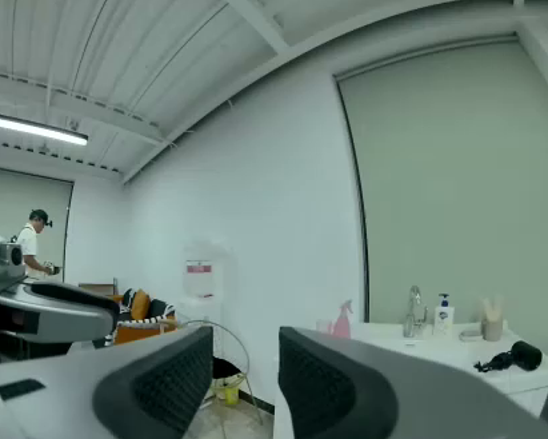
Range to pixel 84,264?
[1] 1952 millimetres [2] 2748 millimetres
[2] 2748 millimetres
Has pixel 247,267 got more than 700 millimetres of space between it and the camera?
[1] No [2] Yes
[2] Yes
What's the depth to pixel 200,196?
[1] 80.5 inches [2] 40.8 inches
[1] 80.5 inches
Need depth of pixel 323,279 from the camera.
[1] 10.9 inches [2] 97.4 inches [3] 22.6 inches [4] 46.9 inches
[4] 46.9 inches
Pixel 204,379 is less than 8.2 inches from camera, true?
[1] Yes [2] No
[1] Yes
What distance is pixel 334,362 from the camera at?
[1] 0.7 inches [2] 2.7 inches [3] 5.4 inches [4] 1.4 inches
[2] 2.7 inches
